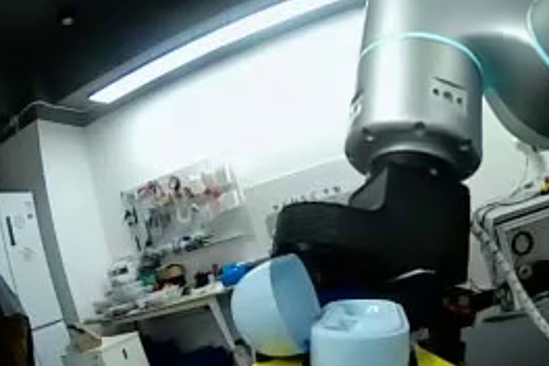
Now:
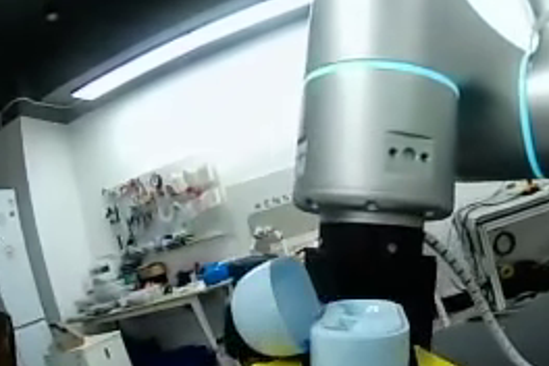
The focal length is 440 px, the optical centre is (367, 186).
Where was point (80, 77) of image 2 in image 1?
[96, 81]
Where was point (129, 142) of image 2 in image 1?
[147, 145]
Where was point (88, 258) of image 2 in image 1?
[106, 260]
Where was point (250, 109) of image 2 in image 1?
[267, 111]
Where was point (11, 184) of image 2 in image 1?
[28, 186]
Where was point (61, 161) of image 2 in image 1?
[79, 163]
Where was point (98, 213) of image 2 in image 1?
[117, 215]
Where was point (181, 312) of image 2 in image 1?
[200, 313]
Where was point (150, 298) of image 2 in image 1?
[168, 299]
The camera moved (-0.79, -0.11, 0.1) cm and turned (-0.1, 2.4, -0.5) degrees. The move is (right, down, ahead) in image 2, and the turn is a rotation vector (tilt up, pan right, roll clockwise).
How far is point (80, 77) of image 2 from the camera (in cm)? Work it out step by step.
Match in image 1: (96, 81)
Lens distortion: too large to triangulate
Depth by eye ~ 303.7 cm
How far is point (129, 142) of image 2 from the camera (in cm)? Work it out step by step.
Match in image 1: (147, 145)
Lens distortion: too large to triangulate
Depth by eye ~ 342.0 cm
